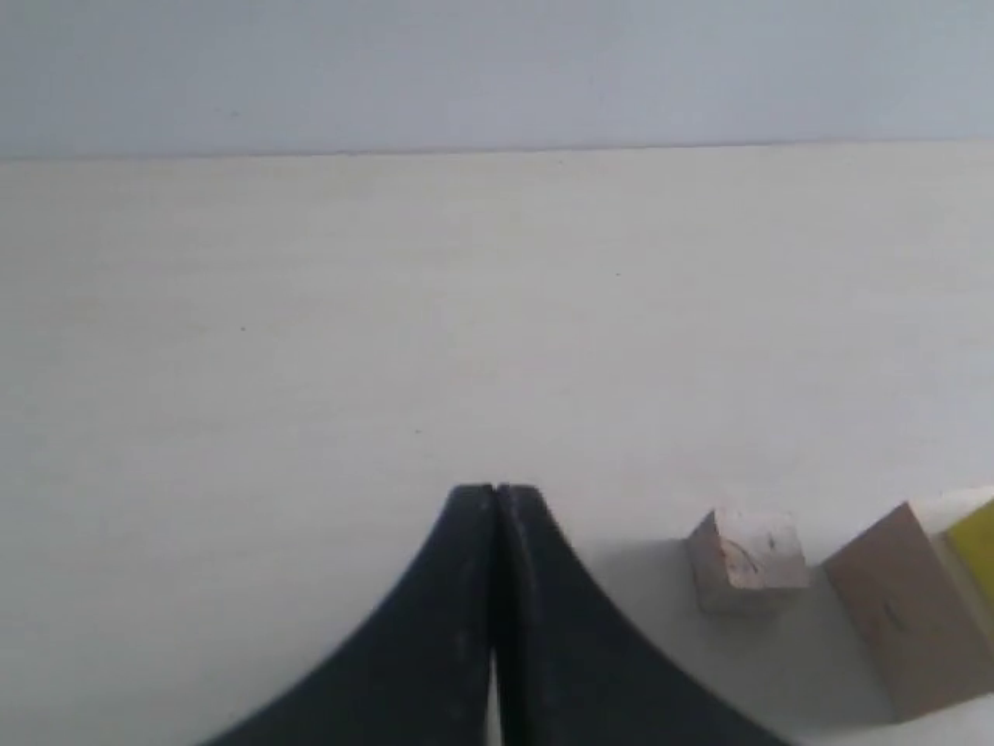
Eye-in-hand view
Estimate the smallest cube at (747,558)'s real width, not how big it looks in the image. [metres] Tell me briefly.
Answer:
About 0.053 meters.
